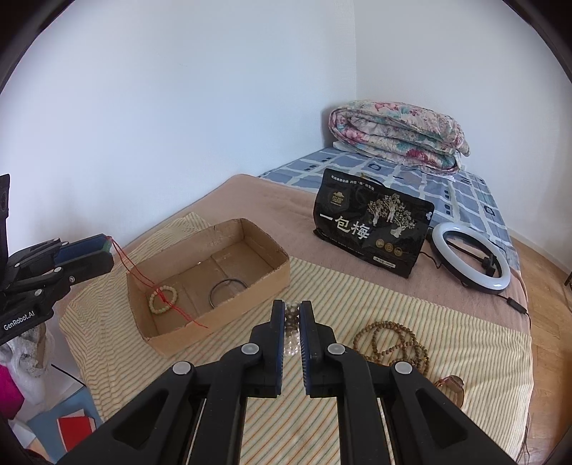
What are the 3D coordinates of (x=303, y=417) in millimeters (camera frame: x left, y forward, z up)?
(-19, 211, -207)

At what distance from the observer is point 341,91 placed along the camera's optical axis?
3.542 feet

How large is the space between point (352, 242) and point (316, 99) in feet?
2.957

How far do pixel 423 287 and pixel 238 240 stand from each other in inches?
15.36

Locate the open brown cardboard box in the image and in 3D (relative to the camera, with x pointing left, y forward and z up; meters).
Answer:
(228,229), at (0.119, 0.435, 0.039)

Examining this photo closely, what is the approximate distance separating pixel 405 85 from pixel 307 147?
0.874m

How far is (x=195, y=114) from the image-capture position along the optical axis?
1.679 feet

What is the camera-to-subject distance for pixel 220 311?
28.4cm

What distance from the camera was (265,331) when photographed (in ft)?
0.304

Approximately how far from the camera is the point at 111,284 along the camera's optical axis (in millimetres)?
375

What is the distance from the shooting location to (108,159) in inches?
14.43

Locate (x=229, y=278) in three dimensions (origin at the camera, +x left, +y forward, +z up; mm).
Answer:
(104, 381, -54)

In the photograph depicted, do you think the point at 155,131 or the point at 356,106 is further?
the point at 356,106

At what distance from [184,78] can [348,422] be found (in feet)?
2.321

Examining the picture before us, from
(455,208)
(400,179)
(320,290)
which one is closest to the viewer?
(320,290)

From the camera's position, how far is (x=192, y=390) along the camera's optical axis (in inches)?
2.34

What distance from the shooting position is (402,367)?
0.212 ft

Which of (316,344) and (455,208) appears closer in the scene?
(316,344)
